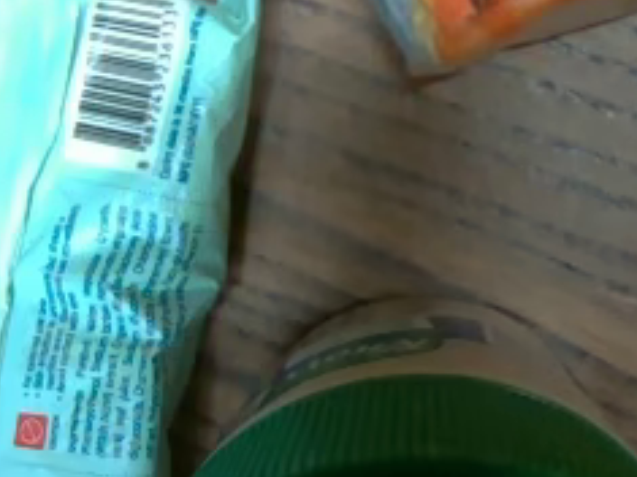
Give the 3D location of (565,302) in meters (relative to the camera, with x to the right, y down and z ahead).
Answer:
(0.045, 0.012, 0.156)

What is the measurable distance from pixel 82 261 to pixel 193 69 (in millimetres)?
34

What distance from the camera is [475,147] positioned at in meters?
0.15

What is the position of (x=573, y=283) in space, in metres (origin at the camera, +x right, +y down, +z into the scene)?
(0.047, 0.008, 0.155)

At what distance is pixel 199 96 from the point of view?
140mm

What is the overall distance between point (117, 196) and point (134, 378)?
1.11 inches

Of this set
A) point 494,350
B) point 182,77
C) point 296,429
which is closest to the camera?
point 296,429

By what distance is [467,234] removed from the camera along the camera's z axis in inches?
6.17

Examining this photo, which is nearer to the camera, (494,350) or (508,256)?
(494,350)

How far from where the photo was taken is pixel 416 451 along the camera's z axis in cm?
7.6

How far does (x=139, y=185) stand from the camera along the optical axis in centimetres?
14.2

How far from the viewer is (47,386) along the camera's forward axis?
0.14 meters

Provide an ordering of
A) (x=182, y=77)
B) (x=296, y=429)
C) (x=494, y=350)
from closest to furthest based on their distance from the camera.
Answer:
(x=296, y=429) → (x=494, y=350) → (x=182, y=77)

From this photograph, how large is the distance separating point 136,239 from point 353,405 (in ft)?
0.21

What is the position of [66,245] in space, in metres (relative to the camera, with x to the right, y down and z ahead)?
(-0.038, 0.001, 0.142)

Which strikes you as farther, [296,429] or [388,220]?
[388,220]

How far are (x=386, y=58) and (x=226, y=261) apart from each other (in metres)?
0.04

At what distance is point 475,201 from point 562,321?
2.7cm

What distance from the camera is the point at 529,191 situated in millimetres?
155

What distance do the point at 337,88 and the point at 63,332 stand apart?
61mm

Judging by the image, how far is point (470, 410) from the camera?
0.282ft

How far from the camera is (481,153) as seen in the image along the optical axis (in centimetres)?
15.5

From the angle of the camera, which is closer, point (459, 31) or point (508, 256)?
point (459, 31)
